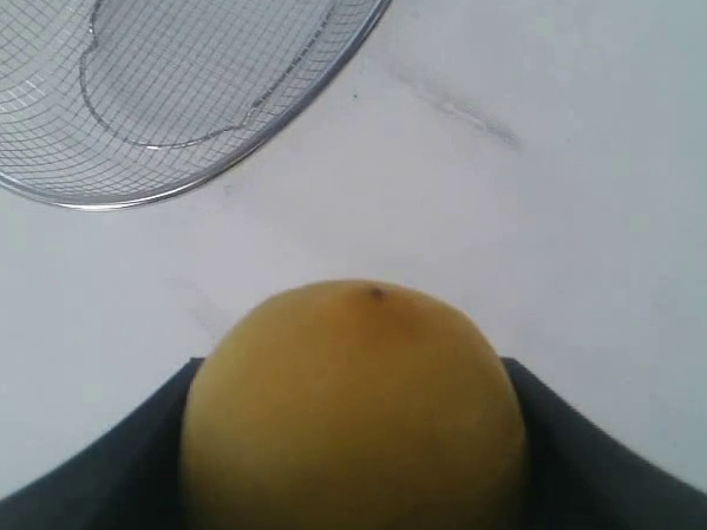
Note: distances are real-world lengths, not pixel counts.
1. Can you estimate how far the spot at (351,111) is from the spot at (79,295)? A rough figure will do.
Approximately 178 mm.
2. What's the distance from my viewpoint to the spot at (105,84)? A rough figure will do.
It's 332 mm away.
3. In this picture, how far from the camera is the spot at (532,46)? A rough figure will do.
The depth is 323 mm.
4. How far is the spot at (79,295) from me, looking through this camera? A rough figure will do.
I'd say 312 mm.
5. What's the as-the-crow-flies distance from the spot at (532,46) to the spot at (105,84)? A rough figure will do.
Best guess: 243 mm.
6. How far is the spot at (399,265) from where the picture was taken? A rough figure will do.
The spot at (399,265) sits about 303 mm away.
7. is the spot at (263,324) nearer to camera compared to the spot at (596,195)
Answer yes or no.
Yes.
